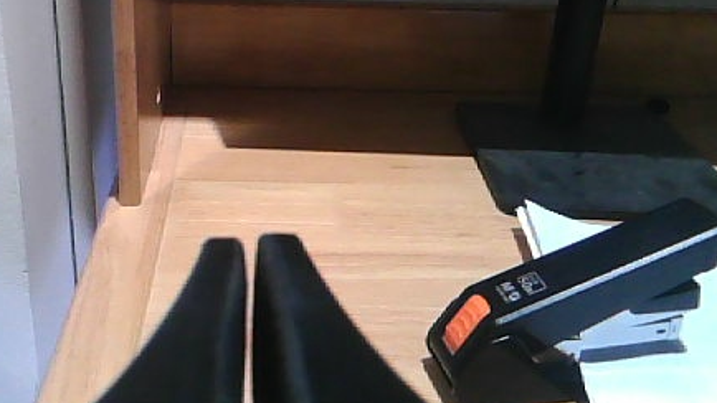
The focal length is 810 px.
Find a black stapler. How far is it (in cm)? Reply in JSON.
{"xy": [603, 298], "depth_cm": 38.6}
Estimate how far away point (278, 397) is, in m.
0.085
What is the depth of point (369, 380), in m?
0.079
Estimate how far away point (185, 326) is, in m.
0.089
